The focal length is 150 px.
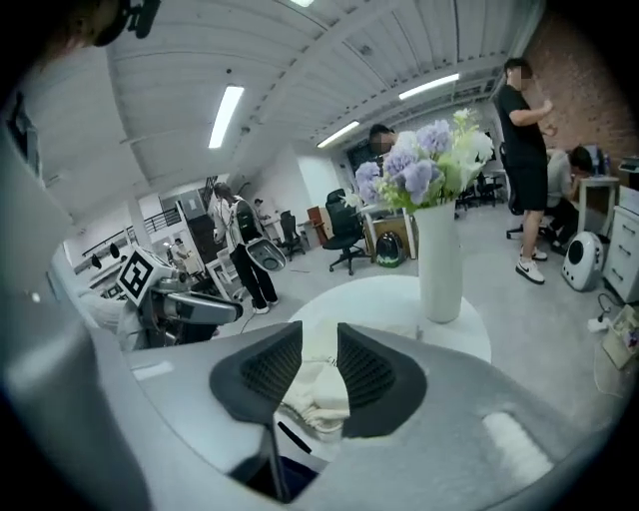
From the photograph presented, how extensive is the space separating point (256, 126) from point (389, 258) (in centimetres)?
304.5

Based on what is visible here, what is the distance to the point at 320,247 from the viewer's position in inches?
148.17

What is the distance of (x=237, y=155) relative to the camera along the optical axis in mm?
2894

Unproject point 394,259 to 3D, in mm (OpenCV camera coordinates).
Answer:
(894, 148, 1650)

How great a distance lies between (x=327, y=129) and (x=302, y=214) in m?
2.34

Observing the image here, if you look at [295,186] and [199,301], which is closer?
[199,301]

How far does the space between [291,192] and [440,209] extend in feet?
13.28

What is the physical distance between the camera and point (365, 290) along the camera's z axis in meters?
0.44

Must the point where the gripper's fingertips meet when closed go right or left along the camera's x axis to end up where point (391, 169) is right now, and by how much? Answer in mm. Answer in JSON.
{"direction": "right", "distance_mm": 102}

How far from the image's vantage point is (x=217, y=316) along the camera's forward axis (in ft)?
0.58

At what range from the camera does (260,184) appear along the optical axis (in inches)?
174.43

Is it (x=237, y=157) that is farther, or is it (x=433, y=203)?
(x=237, y=157)

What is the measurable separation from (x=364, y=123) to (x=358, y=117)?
0.76 meters

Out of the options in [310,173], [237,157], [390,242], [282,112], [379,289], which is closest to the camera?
[379,289]

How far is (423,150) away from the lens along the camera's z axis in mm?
147

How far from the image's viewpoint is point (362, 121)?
10.400 ft

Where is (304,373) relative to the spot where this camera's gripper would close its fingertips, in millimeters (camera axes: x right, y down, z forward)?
(-19, 176, 119)

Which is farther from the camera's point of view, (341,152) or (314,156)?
(341,152)

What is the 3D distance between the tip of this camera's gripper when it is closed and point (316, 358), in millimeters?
222

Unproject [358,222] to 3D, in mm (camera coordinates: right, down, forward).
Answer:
(585, -365, 2116)

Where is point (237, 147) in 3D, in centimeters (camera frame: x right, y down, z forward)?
(-169.8, -210.0, 260.5)

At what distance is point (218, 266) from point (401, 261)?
104.82 inches

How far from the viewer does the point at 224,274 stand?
2.14m

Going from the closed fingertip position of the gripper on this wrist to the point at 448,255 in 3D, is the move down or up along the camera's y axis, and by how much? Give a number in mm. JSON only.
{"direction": "up", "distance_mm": 39}

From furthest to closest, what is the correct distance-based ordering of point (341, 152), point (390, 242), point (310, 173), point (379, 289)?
point (341, 152), point (310, 173), point (390, 242), point (379, 289)

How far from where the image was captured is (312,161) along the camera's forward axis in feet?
12.13

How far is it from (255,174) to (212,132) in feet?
10.14
